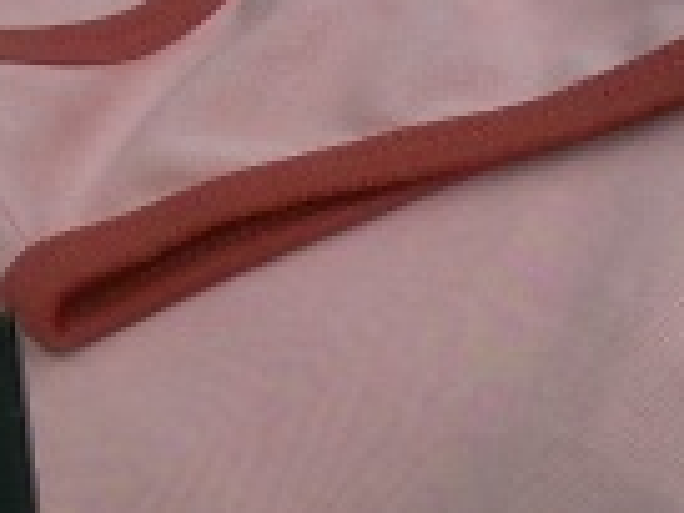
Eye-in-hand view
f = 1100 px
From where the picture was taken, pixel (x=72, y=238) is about 148 mm away.
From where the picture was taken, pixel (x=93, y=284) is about 153 mm away.
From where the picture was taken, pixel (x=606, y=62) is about 175 mm away.
